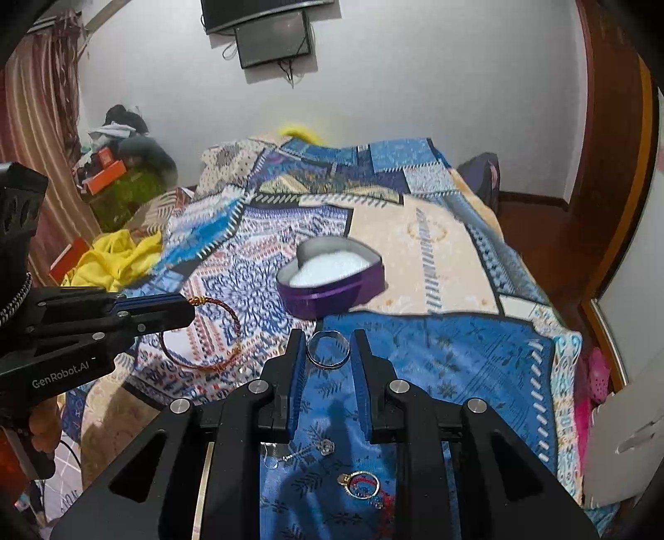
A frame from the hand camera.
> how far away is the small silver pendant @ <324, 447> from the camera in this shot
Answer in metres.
0.138 metres
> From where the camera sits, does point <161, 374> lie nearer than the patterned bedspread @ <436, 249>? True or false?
true
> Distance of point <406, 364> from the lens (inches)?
6.8 inches
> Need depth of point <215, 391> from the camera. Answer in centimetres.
17.6 centimetres
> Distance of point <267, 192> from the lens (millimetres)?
409 millimetres
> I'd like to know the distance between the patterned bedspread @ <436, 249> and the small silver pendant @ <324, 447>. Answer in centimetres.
23.9 centimetres
